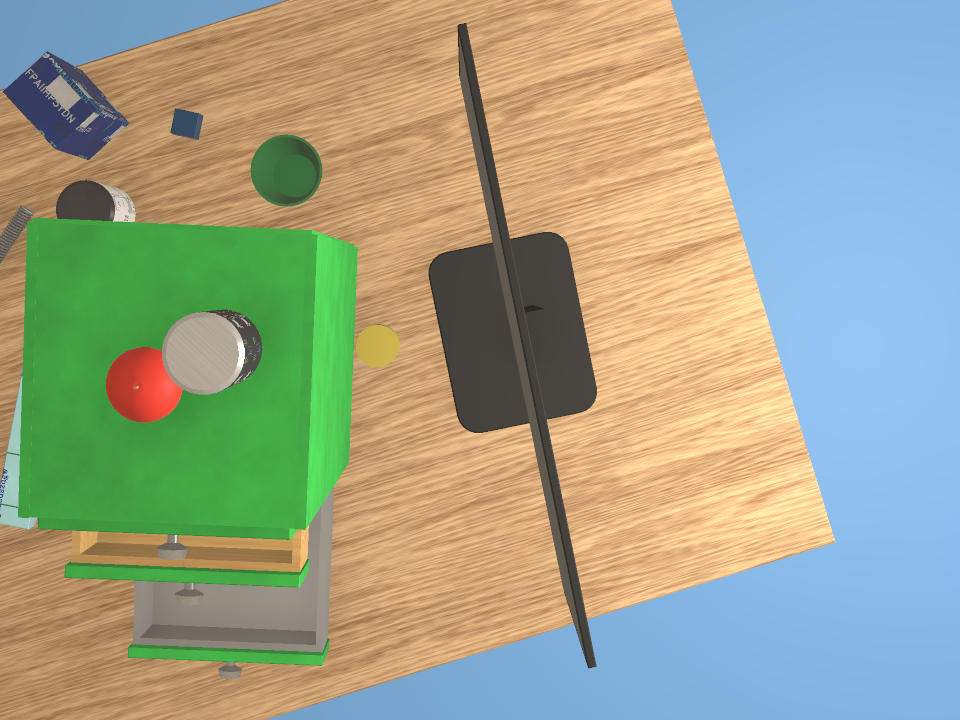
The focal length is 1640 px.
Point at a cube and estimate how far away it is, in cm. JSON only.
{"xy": [186, 124], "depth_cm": 192.1}
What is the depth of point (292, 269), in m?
1.43
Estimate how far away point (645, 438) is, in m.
1.97
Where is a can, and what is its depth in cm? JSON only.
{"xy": [94, 203], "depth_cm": 183.3}
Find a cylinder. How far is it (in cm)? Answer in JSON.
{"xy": [377, 345], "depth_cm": 192.7}
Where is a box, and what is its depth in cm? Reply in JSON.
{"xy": [66, 107], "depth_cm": 178.7}
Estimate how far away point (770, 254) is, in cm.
277.6
